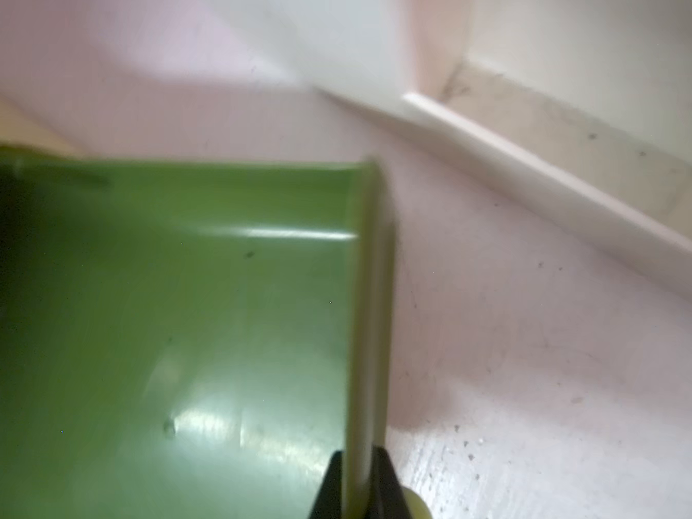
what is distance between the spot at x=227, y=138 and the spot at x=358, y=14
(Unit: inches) 3.7 inches
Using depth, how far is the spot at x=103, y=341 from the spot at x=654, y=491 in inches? 8.4 inches
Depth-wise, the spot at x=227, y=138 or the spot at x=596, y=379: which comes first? The spot at x=596, y=379
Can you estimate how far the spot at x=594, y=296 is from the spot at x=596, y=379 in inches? 1.1 inches
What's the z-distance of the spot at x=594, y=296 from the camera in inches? 4.6 inches
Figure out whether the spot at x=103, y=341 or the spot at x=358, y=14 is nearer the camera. The spot at x=358, y=14
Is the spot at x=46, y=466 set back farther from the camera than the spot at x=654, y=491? Yes
